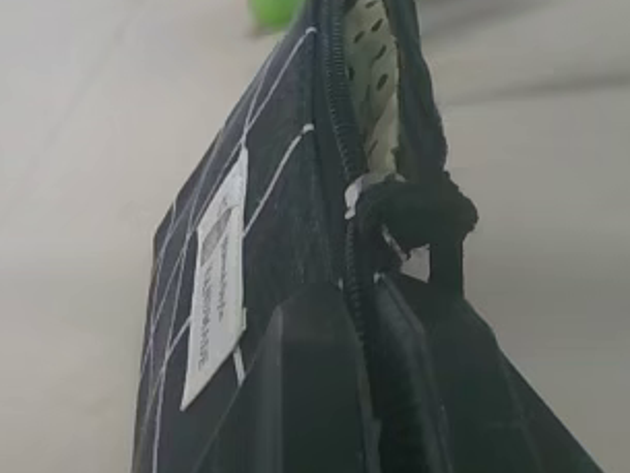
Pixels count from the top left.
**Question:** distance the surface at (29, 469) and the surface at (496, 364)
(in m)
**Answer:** 0.215

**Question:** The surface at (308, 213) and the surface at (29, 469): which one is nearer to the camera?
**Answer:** surface at (308, 213)

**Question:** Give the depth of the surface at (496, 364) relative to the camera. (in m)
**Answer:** 0.074

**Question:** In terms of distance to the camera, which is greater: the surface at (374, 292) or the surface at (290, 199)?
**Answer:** surface at (290, 199)

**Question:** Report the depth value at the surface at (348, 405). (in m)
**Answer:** 0.069

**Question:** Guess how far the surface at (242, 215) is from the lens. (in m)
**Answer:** 0.146

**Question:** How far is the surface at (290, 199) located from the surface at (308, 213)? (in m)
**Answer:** 0.011

